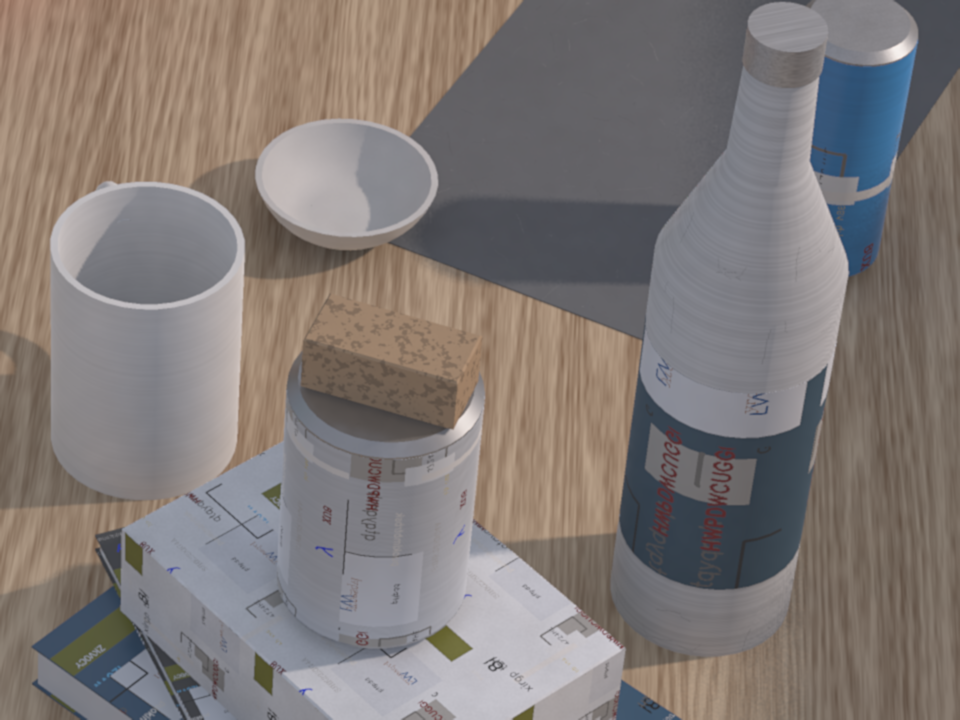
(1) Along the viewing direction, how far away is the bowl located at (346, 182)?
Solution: About 1.84 metres.
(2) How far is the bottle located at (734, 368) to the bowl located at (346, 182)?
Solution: approx 0.36 metres
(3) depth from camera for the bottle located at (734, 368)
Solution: Around 1.53 metres.
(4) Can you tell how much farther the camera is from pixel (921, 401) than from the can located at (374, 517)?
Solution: Around 0.30 metres, I think.
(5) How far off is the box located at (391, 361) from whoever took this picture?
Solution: Approximately 1.44 metres.
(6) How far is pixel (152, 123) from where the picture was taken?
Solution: Roughly 1.87 metres from the viewpoint.
